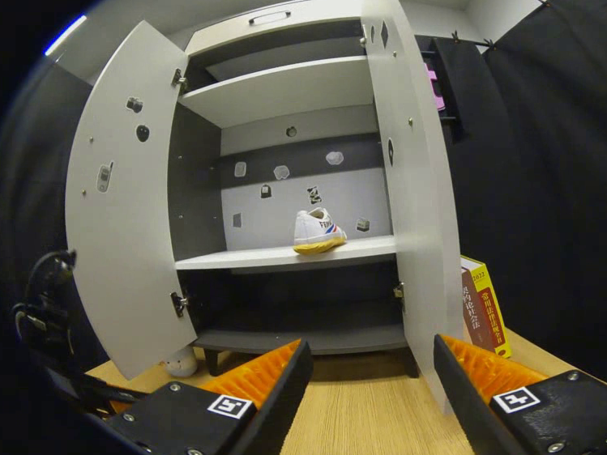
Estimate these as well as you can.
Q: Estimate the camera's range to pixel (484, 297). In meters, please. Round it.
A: Pixel (484, 297) sits about 0.37 meters away.
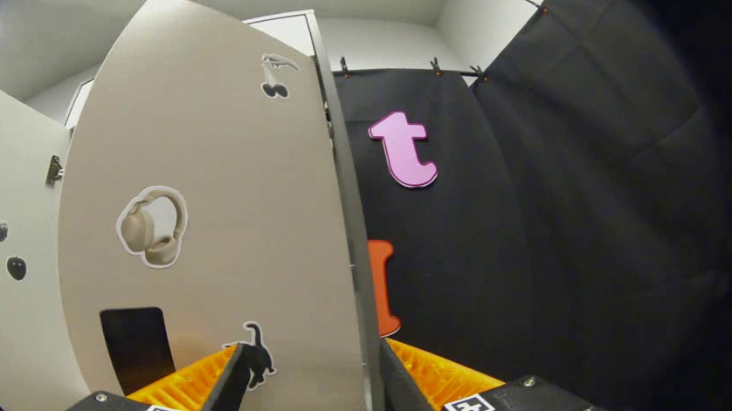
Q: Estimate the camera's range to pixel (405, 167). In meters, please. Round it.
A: Pixel (405, 167) sits about 0.82 meters away.
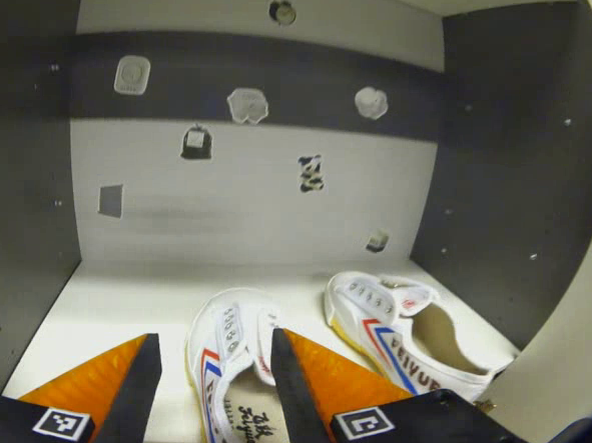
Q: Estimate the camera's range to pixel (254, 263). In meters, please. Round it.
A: Pixel (254, 263) sits about 0.43 meters away.
